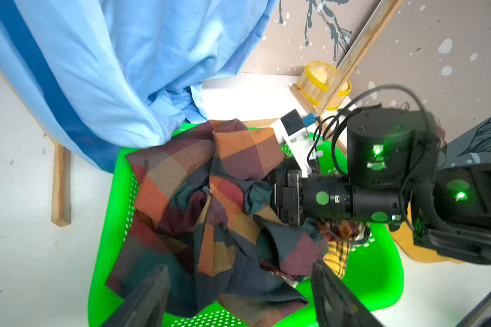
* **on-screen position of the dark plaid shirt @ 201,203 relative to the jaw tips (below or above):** above
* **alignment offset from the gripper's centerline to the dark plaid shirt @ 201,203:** left by 4.2 cm; down by 5.6 cm
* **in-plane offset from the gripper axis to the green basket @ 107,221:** left by 13.7 cm; down by 5.5 cm
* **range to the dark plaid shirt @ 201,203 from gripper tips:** 14.2 cm
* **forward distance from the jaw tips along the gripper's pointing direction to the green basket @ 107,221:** 9.3 cm
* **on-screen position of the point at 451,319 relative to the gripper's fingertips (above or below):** below
